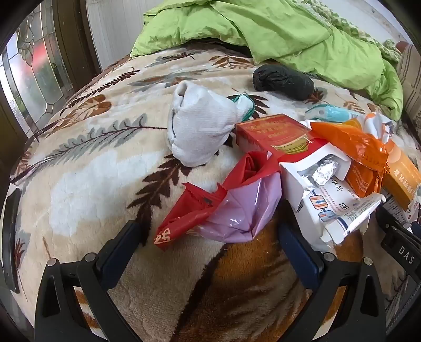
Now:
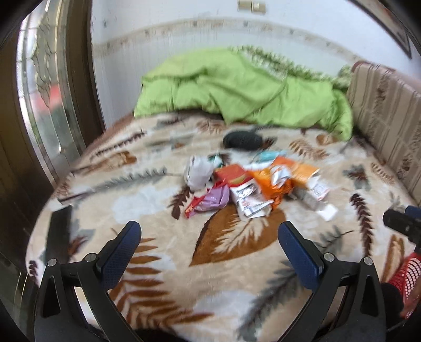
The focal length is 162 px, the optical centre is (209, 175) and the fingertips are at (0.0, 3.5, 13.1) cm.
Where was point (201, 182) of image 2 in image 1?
[204, 149]
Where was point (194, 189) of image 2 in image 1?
[189, 164]
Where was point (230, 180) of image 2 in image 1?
[275, 147]
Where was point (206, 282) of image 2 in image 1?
out of view
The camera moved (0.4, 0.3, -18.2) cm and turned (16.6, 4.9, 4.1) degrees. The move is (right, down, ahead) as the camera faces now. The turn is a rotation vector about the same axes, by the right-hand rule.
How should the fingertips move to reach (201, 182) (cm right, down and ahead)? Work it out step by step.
Match in image 1: (204, 149)
Lens distortion: small
Without the rotation = (204, 149) rotated by (-16.6, -4.9, -4.1) degrees = (190, 197)
Parallax in y = 197 - 182 = 15 px
Pixels from centre = 197 - 175 = 22 px
Depth = (focal length × move down - pixels from centre × move ahead) / parallax = (162 × 0.3 - 22 × (-18.2)) / 15 = (48.6 - (-400.4)) / 15 = 449 / 15 = 29.9 cm
Right of the camera ≈ -1.6 cm
Down from the camera ≈ 1.4 cm
Offset = (right, down, depth) - fingertips = (-1.6, 1.4, 29.9) - (0.0, 3.5, 13.1) = (-1.6, -2.1, 16.8) cm
Between the fingers? no
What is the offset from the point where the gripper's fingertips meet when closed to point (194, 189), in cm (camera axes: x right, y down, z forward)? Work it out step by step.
Match in image 1: (189, 164)
Lens distortion: small
Without the rotation = (189, 164) rotated by (-16.6, -4.9, -4.1) degrees = (175, 214)
Parallax in y = 214 - 189 = 25 px
Pixels from centre = 214 - 175 = 39 px
Depth = (focal length × move down - pixels from centre × move ahead) / parallax = (162 × 0.3 - 39 × (-18.2)) / 25 = (48.6 - (-709.8)) / 25 = 758.4 / 25 = 30.3 cm
Right of the camera = (x - centre x) × depth / focal length = (194 - 209) × 30.3 / 162 = -2.8 cm
Down from the camera = (y - centre y) × depth / focal length = (189 - 175) × 30.3 / 162 = 2.6 cm
Offset = (right, down, depth) - fingertips = (-2.8, 2.6, 30.3) - (0.0, 3.5, 13.1) = (-2.8, -0.9, 17.2) cm
Between the fingers? no
